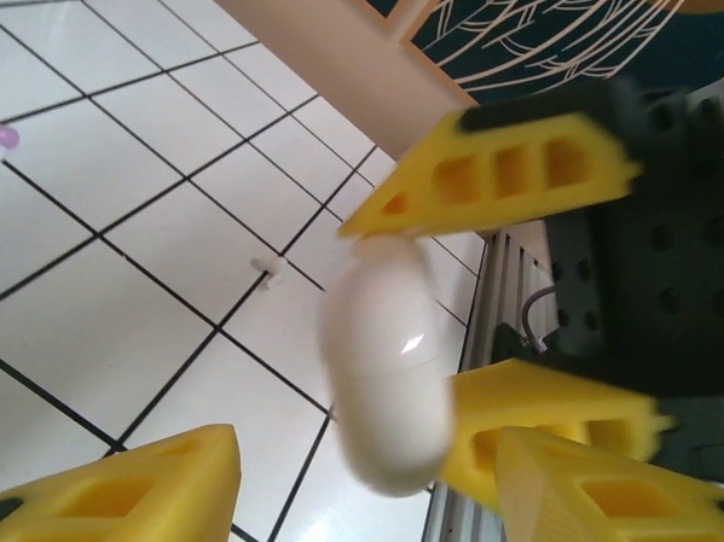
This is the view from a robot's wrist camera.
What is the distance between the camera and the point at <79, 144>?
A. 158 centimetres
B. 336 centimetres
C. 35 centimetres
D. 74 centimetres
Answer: C
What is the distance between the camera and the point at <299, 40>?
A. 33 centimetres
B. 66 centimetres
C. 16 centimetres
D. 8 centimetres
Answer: B
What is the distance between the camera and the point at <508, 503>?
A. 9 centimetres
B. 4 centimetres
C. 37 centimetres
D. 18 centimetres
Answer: A
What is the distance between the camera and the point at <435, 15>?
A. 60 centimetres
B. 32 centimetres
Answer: A
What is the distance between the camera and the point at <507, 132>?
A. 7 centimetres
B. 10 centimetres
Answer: B
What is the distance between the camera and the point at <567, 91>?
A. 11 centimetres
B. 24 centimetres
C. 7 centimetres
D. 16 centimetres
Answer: A
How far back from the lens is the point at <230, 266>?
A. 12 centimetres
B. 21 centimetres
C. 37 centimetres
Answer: C
